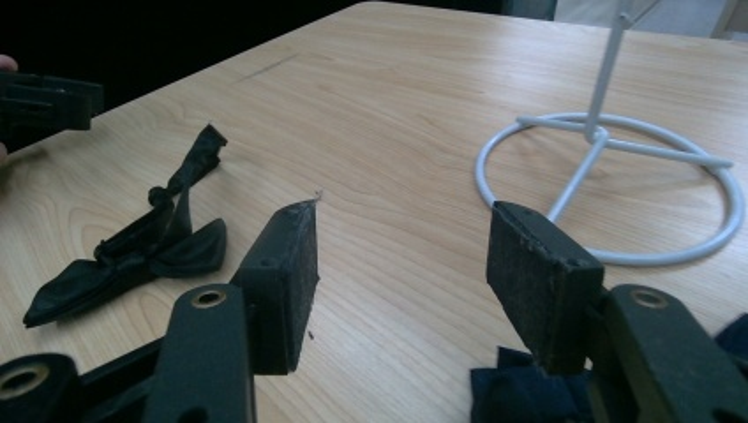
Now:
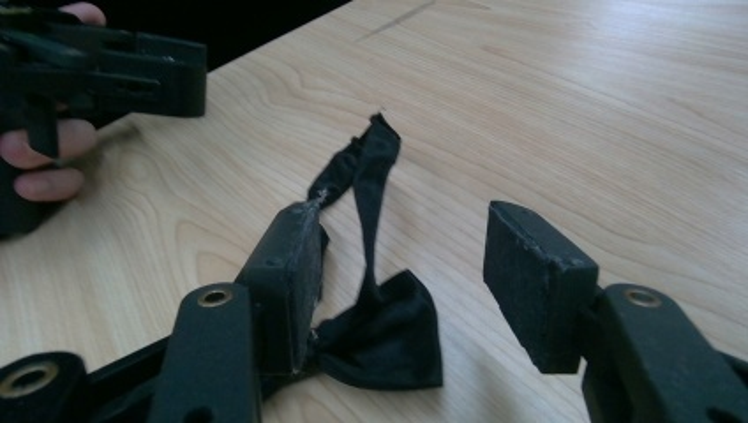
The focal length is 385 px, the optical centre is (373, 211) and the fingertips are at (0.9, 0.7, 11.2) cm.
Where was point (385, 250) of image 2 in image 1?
[210, 209]
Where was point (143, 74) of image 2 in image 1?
[41, 100]
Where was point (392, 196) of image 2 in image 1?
[225, 180]
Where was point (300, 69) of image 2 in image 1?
[185, 104]
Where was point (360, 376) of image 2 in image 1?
[175, 271]
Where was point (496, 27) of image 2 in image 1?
[332, 72]
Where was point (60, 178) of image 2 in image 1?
out of view
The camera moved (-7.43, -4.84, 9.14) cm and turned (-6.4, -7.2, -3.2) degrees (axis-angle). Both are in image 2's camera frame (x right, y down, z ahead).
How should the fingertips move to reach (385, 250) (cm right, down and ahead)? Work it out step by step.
Same point in image 1: (210, 209)
Lens distortion: small
Without the rotation = (210, 209) rotated by (6.4, 7.2, 3.2) degrees = (265, 159)
Disparity in x = 265 - 385 = -120 px
Pixels from centre = 265 - 373 = -108 px
Depth = (focal length · move right - pixels from centre · move ahead) / disparity = (385 · (-7.43) - (-108) · 9.14) / (-120) = (-2860.55 - (-987.12)) / (-120) = -1873.43 / (-120) = 15.6 cm
Right of the camera = (x - centre x) · depth / focal length = (385 - 373) · 15.6 / 385 = 0.5 cm
Down from the camera = (y - centre y) · depth / focal length = (250 - 211) · 15.6 / 385 = 1.6 cm
Offset = (right, down, depth) - fingertips = (0.5, 1.6, 15.6) - (0.9, 0.7, 11.2) = (-0.4, 0.9, 4.4) cm
Between the fingers? no
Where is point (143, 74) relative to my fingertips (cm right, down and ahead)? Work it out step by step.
Same point in image 1: (41, 100)
Lens distortion: small, but the shift is too small to rely on once the turn is undone
Depth ≈ 15.5 cm
Right of the camera = (x - centre x) · depth / focal length = (143 - 373) · 15.5 / 385 = -9.3 cm
Down from the camera = (y - centre y) · depth / focal length = (74 - 211) · 15.5 / 385 = -5.5 cm
Offset = (right, down, depth) - fingertips = (-9.3, -5.5, 15.5) - (0.9, 0.7, 11.2) = (-10.2, -6.2, 4.3) cm
Between the fingers? no
